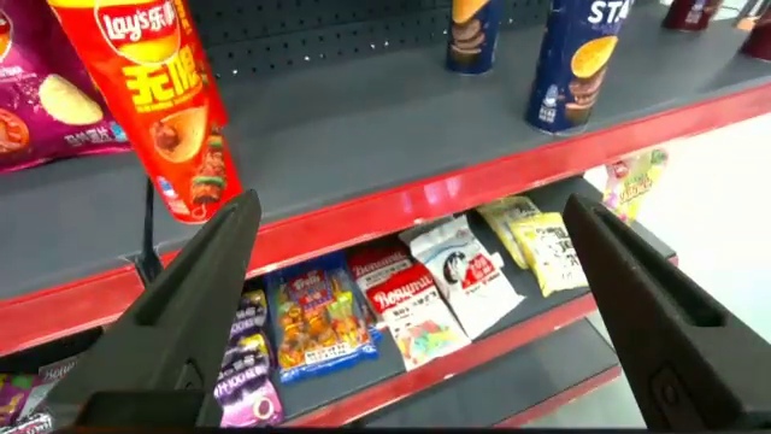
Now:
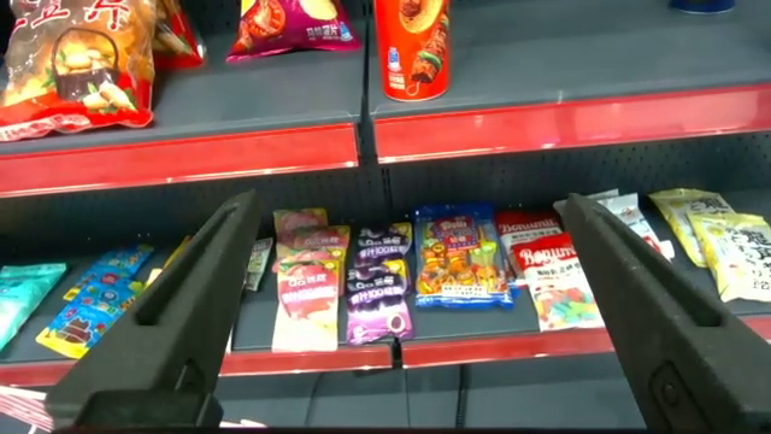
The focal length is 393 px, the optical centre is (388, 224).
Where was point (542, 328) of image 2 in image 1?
[408, 367]
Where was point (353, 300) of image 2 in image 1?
[215, 395]
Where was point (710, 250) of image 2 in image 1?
[528, 252]
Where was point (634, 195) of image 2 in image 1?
[463, 216]
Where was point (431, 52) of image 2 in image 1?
[208, 174]
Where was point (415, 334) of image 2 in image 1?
[285, 414]
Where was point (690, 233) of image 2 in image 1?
[512, 239]
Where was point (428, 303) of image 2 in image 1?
[294, 375]
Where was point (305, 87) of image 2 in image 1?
[71, 218]
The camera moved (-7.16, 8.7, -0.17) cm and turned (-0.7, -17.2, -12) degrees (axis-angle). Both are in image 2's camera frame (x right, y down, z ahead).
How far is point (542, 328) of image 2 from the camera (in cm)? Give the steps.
Match in image 1: (408, 367)
Lens distortion: small
Without the rotation = (408, 367) rotated by (0.7, 17.2, 12) degrees = (498, 382)
Parallax in y = 382 - 328 = 54 px
Pixels from centre = 382 - 224 = 158 px
Depth = (focal length × move down - pixels from centre × move ahead) / parallax = (393 × 8.7 - 158 × (-0.17)) / 54 = (3419.1 - (-26.86)) / 54 = 3445.96 / 54 = 63.8 cm
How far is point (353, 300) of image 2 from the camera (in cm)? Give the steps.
Match in image 1: (215, 395)
Lens distortion: small
Without the rotation = (215, 395) rotated by (0.7, 17.2, 12) degrees = (315, 350)
Parallax in y = 350 - 300 = 50 px
Pixels from centre = 350 - 224 = 126 px
Depth = (focal length × move down - pixels from centre × move ahead) / parallax = (393 × 8.7 - 126 × (-0.17)) / 50 = (3419.1 - (-21.42)) / 50 = 3440.52 / 50 = 68.8 cm
